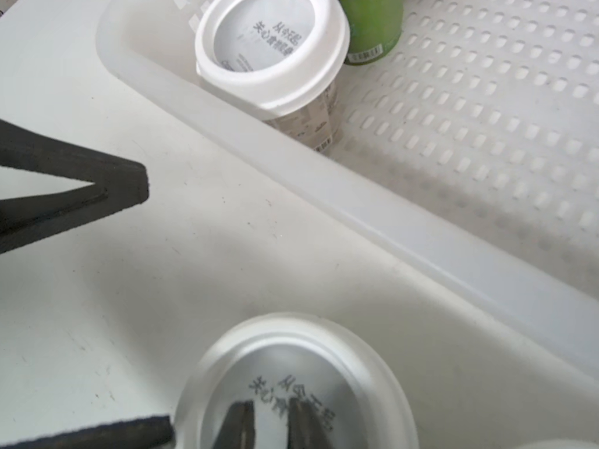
Question: To center the gripper on the white basket @ 582,128, go left or right?
Answer: right

Question: To line the hand up with the yogurt cup @ 272,31, how far left or right, and how far up or down in cm? Use signs: + is right and down.
Answer: [+0, -7]

Question: Shift needed to aim at the green-bodied cup @ 372,4, excluding any forward motion in cm? Count right and down as positive.
Answer: [+6, -8]

Question: Homework: given the wrist camera view, must the robot's hand move up or down to point directly at the white basket @ 582,128?
Answer: up

Question: How much reach is still needed along the approach axis to get level with the white basket @ 582,128 in cm?
Answer: 13

Question: How much further along its pointing direction must the tool tip go to reach the level of the yogurt cup @ 272,31 in cm?
Answer: 14

